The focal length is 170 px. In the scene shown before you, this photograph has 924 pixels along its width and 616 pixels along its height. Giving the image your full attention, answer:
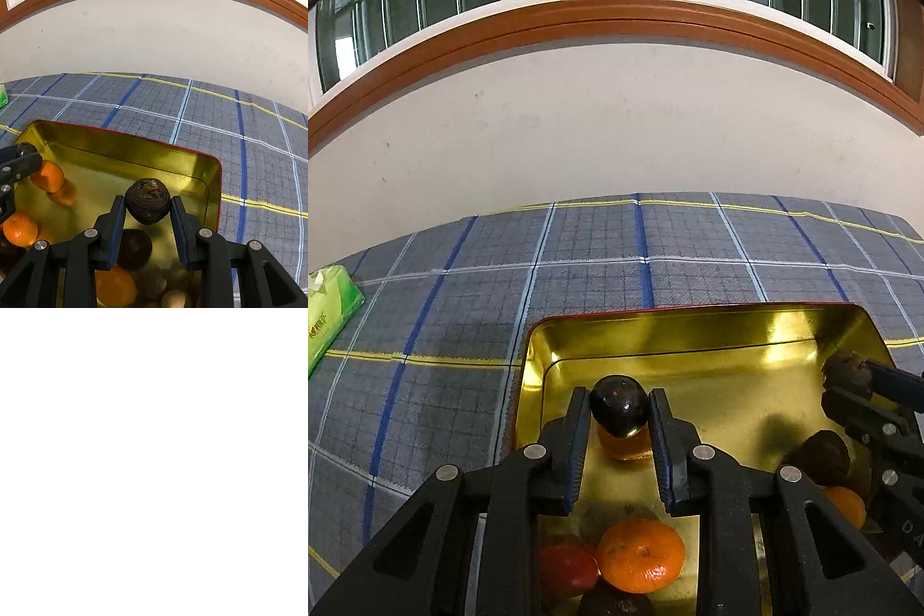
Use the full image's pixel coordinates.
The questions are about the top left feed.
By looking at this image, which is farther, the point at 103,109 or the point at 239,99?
the point at 239,99

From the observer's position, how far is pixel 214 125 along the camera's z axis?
25.7 centimetres

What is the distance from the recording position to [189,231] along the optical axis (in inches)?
3.05

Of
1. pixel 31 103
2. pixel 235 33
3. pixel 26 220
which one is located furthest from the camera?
pixel 235 33

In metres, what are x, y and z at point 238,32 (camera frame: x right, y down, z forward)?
(0.222, -0.314, 0.316)

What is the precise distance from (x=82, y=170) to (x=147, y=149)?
8.7 centimetres

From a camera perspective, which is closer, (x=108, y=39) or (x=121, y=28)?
(x=121, y=28)

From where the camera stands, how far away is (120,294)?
9.4cm

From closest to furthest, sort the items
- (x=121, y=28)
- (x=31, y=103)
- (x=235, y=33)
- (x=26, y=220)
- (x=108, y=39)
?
(x=26, y=220)
(x=31, y=103)
(x=235, y=33)
(x=121, y=28)
(x=108, y=39)

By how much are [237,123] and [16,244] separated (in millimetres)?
350

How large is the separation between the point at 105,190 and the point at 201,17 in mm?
445

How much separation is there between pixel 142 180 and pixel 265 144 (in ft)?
0.742

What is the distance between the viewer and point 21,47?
432 mm

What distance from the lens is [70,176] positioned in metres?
0.189

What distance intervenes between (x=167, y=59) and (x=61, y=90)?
296 mm

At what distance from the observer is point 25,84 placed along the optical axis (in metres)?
0.367

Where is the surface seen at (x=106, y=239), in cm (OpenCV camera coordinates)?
(-2.2, 4.0, 7.1)

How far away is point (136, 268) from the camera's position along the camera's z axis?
11.9 cm

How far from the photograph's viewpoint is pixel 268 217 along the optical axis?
16.3 centimetres

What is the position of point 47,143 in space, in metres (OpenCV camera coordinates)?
(-0.156, -0.016, 0.217)

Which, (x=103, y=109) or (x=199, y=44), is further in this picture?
(x=199, y=44)

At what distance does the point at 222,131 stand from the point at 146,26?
35.3 cm

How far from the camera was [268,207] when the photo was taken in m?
0.170
